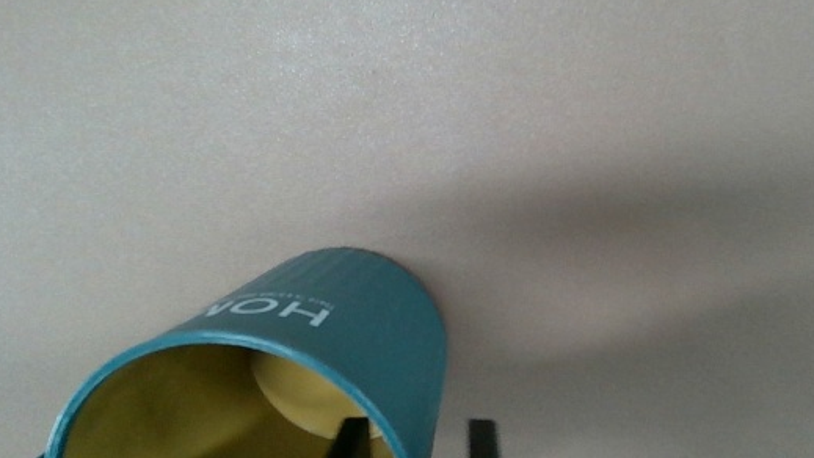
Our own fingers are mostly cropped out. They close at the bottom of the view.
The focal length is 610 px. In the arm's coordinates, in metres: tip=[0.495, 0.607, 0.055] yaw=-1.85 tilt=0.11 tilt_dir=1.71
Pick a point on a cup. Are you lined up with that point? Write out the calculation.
Cup: at (355, 327)
Where the gripper would land: (421, 455)
Gap right in the picture ≈ -0.015 m
Gap up in the picture ≈ 0.038 m
Picture right, in the arm's axes = (cos(yaw), sin(yaw)) = (cos(-1.85), sin(-1.85)) = (-0.276, -0.961)
Picture up, in the arm's axes = (-sin(yaw), cos(yaw)) = (0.961, -0.276)
Move = gap right × picture right + gap up × picture up = -0.015 × (-0.276, -0.961) + 0.038 × (0.961, -0.276) = (0.041, 0.004) m
New position = tip + move = (0.495, 0.607) + (0.041, 0.004) = (0.536, 0.611) m
Distance to move = √(0.041² + 0.004²) = 0.041 m
Lined up (within 0.02 m)? 0.041 ≥ 0.02, so no
